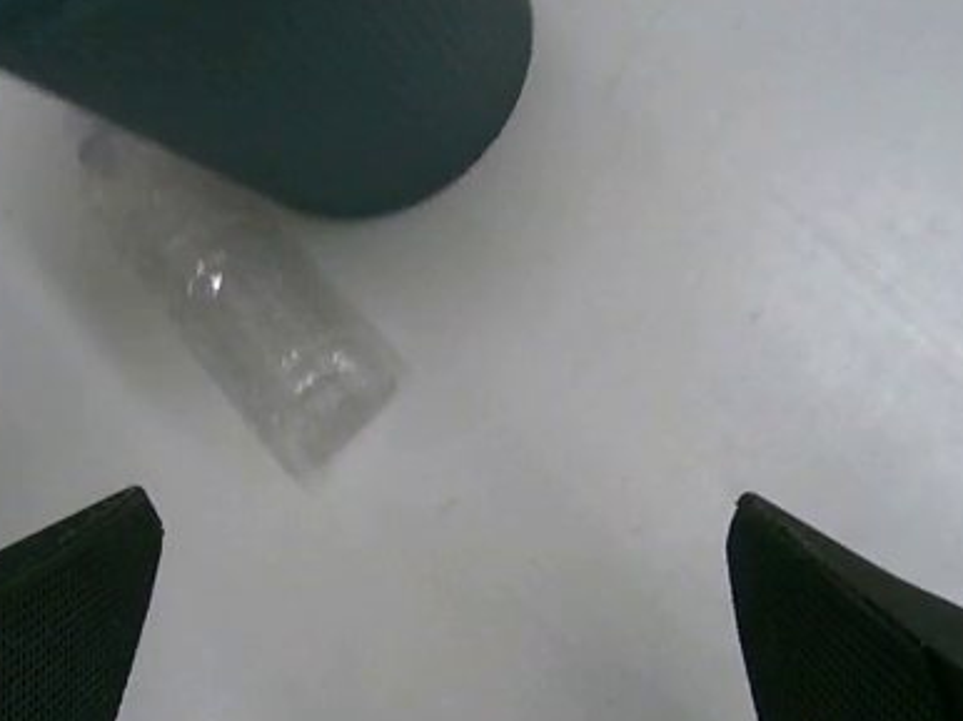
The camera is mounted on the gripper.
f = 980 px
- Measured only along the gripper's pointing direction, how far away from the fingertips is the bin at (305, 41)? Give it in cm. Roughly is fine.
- 19 centimetres forward.
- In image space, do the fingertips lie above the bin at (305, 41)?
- No.
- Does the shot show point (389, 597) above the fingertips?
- No.
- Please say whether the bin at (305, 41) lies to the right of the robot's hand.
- No
